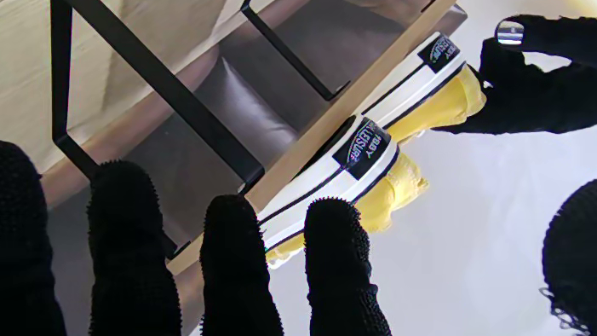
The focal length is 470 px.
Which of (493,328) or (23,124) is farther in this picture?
(493,328)

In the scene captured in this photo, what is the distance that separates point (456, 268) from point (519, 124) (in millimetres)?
256

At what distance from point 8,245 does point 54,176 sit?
0.426m

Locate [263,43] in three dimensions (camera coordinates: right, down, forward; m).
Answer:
(-0.048, -0.160, 0.614)

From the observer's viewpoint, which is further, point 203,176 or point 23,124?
point 203,176

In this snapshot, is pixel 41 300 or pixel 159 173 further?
pixel 159 173

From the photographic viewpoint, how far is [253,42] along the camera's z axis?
0.610 m

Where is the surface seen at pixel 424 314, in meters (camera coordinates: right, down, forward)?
(0.138, 0.165, 0.540)

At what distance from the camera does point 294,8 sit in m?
0.661

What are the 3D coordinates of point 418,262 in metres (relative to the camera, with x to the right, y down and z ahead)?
(0.136, 0.110, 0.562)

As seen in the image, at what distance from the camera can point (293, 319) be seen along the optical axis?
520mm

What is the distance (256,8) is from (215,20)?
10.4 cm

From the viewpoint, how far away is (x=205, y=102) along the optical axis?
0.559 m

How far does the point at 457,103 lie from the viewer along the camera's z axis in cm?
35.2

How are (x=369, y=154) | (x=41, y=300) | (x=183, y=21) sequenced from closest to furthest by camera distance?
(x=41, y=300)
(x=369, y=154)
(x=183, y=21)

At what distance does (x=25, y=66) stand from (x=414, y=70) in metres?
0.257

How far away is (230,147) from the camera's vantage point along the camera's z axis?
25.5 cm

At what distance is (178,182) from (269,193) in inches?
11.21

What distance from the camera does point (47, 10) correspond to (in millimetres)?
257

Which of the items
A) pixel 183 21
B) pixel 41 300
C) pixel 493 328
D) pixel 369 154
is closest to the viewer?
pixel 41 300

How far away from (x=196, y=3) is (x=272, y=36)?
0.142m

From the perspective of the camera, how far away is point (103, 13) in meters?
0.249

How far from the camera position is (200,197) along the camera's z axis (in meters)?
0.527
